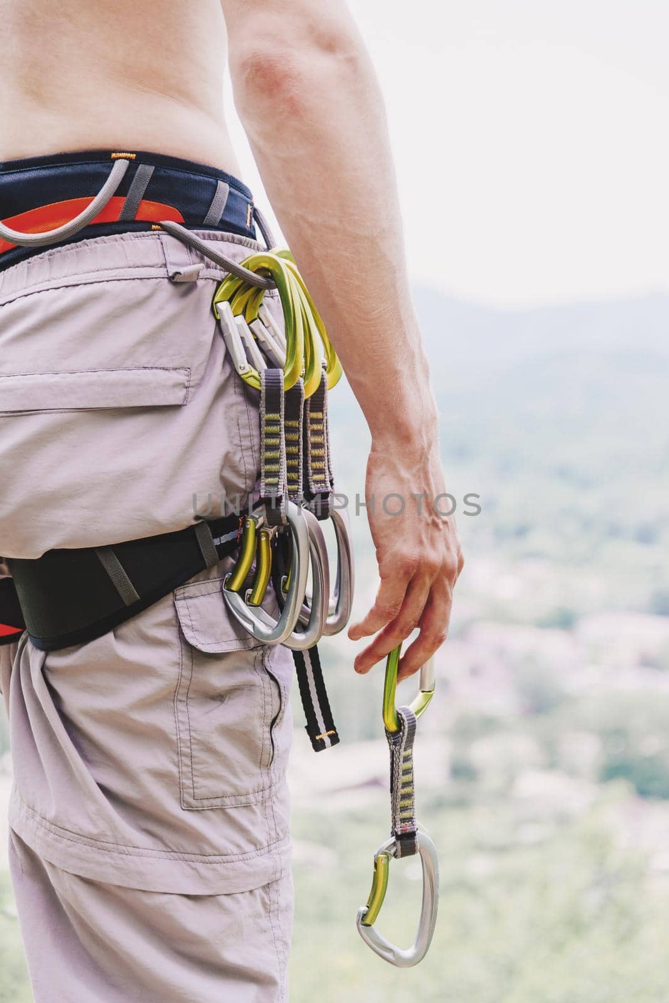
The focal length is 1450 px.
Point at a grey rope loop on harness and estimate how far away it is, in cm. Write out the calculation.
Pixel: (213, 254)
Endpoints: (160, 222), (274, 288)
Span in pixels = sqrt((274 - 160)^2 + (288 - 222)^2) = 132 px
Physical span ≈ 9.0 cm
Distance = focal length * physical span / span in pixels = 1450 * 9.0 / 132 = 98.9 cm
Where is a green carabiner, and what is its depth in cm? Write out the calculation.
Pixel: (319, 326)
Endpoints: (287, 251), (339, 380)
Span in pixels = sqrt((339 - 287)^2 + (380 - 251)^2) = 139 px
Physical span ≈ 10.5 cm
Distance = focal length * physical span / span in pixels = 1450 * 10.5 / 139 = 109.5 cm
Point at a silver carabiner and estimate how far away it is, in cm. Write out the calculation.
Pixel: (292, 595)
Endpoints: (255, 639), (300, 509)
Span in pixels = sqrt((300 - 255)^2 + (639 - 509)^2) = 138 px
Physical span ≈ 9.4 cm
Distance = focal length * physical span / span in pixels = 1450 * 9.4 / 138 = 98.8 cm
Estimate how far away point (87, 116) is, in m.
1.00
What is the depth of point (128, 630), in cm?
98.8
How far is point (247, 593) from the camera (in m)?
1.00
